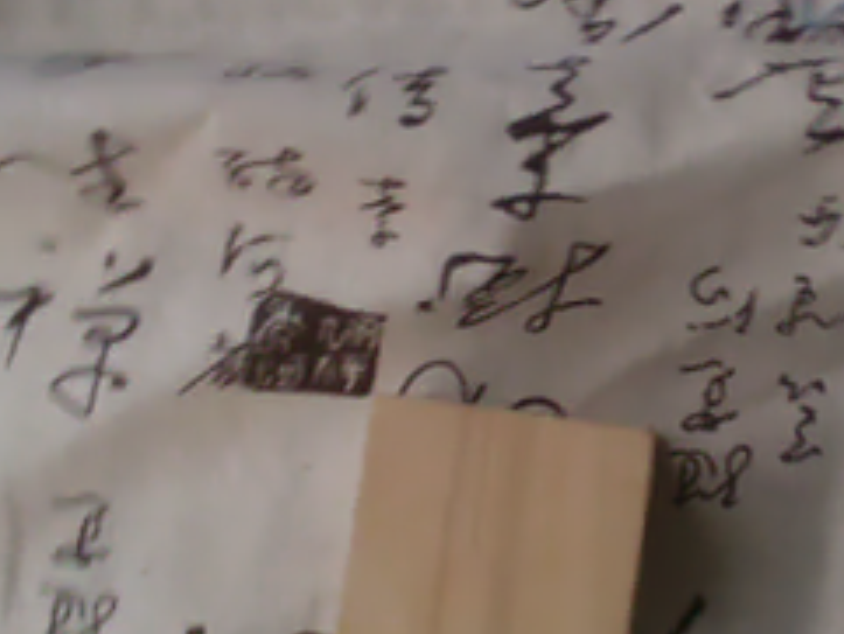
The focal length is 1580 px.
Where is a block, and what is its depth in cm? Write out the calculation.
Location: (499, 499)
Opposite edges: (354, 540), (635, 583)
Size in the image = √((635 − 354)² + (583 − 540)²) = 284 px
Physical size ≈ 5.6 cm
Depth = focal length × physical size ÷ size in the image = 1580 × 5.6 ÷ 284 = 31.2 cm
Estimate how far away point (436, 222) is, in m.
0.344
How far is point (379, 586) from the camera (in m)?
0.312
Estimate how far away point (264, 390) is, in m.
0.367
